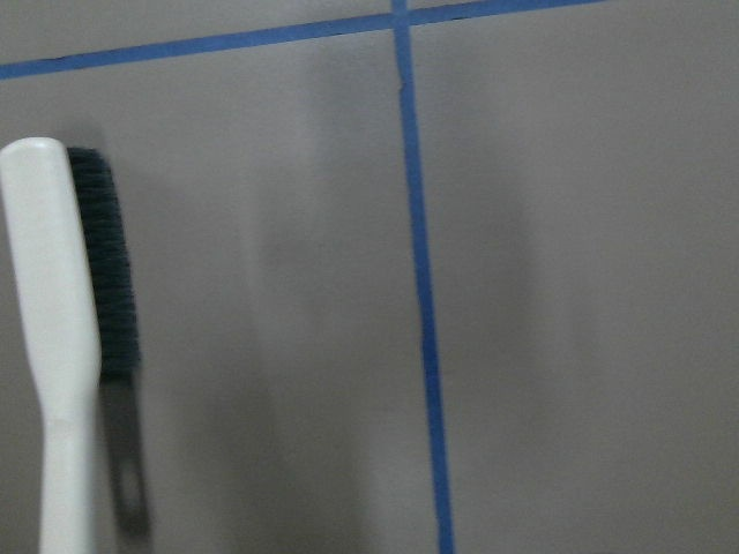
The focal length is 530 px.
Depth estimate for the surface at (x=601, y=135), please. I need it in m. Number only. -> 0.331
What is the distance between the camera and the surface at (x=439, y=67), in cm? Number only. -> 33.8
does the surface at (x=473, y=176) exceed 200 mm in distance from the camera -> Yes.
